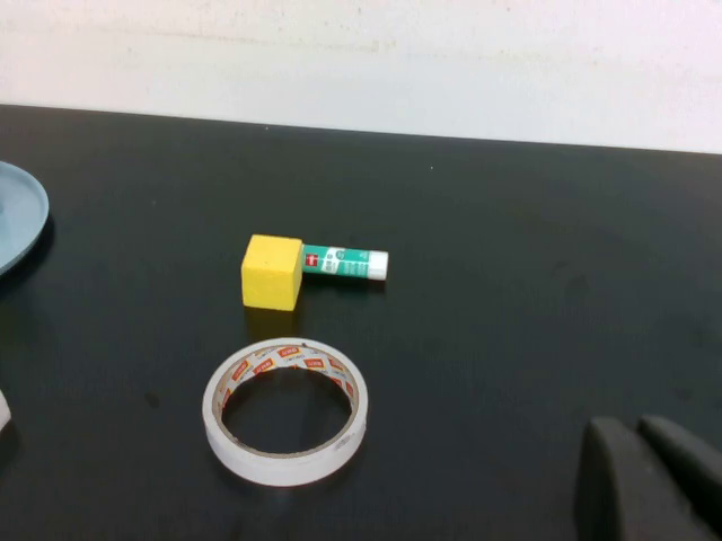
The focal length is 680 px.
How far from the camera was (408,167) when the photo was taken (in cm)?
65.0

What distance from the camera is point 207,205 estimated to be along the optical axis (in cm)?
58.6

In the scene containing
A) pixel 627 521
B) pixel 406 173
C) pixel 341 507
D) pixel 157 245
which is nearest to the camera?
pixel 627 521

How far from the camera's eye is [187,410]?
1.385ft

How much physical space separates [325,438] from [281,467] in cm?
4.4

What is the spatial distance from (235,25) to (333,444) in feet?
1.498

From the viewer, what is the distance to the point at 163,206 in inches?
22.86

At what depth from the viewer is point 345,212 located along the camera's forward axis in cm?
59.0

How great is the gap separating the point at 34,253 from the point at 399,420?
310 mm

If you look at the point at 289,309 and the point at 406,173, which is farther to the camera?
the point at 406,173

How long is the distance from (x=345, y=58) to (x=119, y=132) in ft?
0.768

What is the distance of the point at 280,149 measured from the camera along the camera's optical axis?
0.662 meters

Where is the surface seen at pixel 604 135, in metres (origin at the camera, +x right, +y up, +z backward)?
(0.262, 0.149, -0.713)

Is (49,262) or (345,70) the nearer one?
(49,262)

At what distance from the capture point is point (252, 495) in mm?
381

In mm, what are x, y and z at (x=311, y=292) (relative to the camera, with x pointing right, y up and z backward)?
(-30, -10, -509)

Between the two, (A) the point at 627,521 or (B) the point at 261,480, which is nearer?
(A) the point at 627,521

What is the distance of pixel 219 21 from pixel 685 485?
26.14 inches

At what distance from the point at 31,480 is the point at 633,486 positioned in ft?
1.222

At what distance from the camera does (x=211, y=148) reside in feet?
2.157

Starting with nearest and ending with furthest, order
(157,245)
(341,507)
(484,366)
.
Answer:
1. (341,507)
2. (484,366)
3. (157,245)

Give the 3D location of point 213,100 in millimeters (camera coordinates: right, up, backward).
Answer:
(-145, 188, -718)

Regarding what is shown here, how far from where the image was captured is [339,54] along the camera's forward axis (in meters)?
0.679
